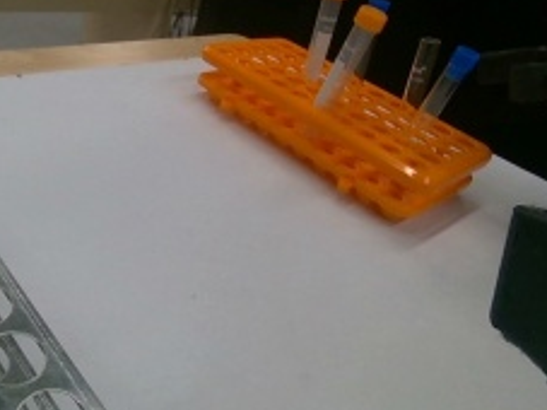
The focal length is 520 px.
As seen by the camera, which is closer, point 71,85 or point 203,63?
point 71,85

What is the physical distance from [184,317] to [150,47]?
0.459 metres

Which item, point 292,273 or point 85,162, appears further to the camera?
point 85,162

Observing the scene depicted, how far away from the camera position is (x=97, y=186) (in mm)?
342

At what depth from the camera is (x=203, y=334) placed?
270 millimetres

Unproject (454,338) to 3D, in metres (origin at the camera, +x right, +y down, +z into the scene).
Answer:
(0.105, 0.080, 0.334)

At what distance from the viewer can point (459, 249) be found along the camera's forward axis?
16.48 inches

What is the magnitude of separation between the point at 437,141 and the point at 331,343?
0.227m

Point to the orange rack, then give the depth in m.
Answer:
[345,131], 0.419 m

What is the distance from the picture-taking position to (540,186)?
22.11 inches

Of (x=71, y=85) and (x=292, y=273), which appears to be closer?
(x=292, y=273)

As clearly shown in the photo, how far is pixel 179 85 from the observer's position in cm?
51.6

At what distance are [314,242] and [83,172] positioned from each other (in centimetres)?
16.8

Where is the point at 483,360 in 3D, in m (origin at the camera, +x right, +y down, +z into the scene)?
(0.119, 0.090, 0.326)

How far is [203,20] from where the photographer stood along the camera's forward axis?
62.40 inches

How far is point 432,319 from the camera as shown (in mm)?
341

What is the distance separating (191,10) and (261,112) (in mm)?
1615

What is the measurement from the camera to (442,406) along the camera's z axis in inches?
11.21
